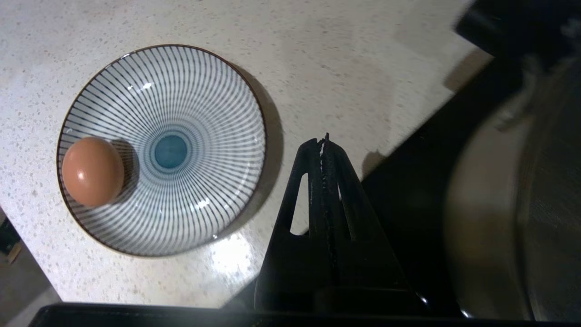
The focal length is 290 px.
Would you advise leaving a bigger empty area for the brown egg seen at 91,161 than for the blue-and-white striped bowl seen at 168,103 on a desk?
No
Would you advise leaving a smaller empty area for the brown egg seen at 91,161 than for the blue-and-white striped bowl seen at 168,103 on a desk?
Yes
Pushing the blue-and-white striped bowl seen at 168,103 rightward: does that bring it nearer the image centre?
Yes
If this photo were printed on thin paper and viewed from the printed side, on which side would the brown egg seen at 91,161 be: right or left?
Left
